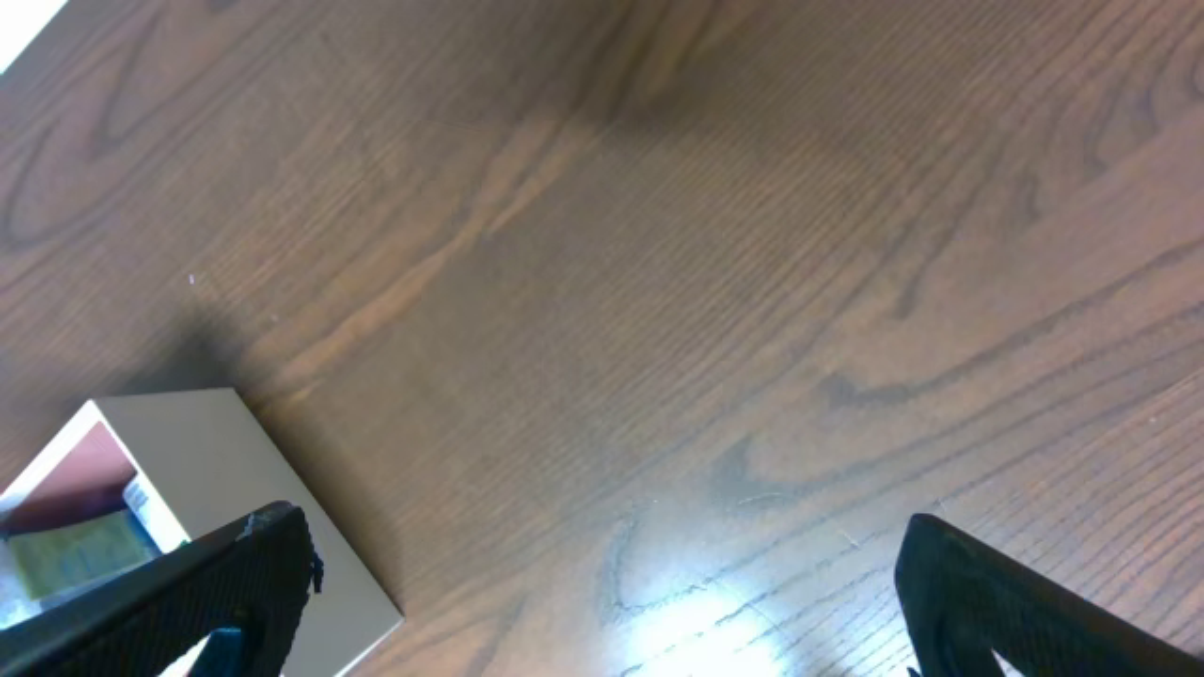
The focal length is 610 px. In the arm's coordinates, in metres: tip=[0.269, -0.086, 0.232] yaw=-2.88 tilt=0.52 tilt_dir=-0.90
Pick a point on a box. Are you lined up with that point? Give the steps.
Box: at (181, 440)
Spot straight below the gripper: (699, 420)
Offset right in the image: about -0.278 m
Offset up in the image: about -0.013 m
Image right, in the arm's axes = (cos(yaw), sin(yaw)) = (cos(-2.88), sin(-2.88)) = (-0.966, -0.259)
Image up, in the arm's axes = (-sin(yaw), cos(yaw)) = (0.259, -0.966)
Move = offset right * image right + offset up * image up = -0.278 * (-0.966, -0.259) + (-0.013) * (0.259, -0.966) = (0.265, 0.085) m
Target = tip + move = (0.269, -0.086) + (0.265, 0.085) = (0.534, -0.001) m
Length of the move = sqrt(0.265^2 + 0.085^2) = 0.278 m
Lined up (within 0.02 m)? 0.278 >= 0.02, so no
